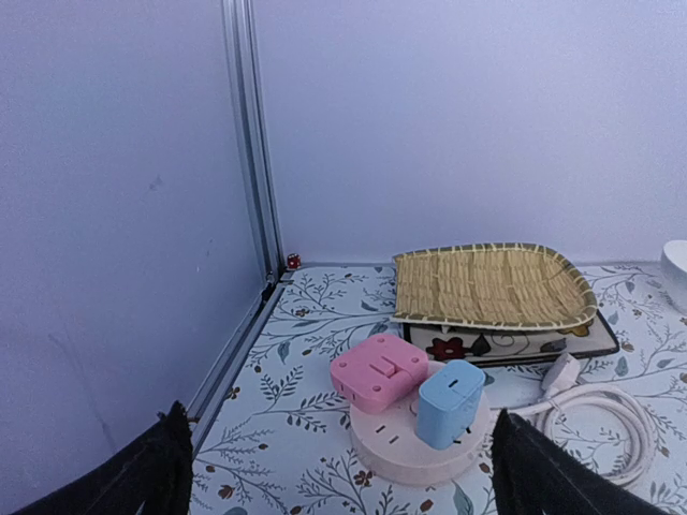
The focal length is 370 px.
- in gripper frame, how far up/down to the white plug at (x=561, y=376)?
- The up/down offset of the white plug at (x=561, y=376) from the tool axis, in gripper coordinates, is 0.102m down.
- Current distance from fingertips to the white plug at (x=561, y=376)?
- From the end effector fingertips to the white plug at (x=561, y=376) it is 0.229m.
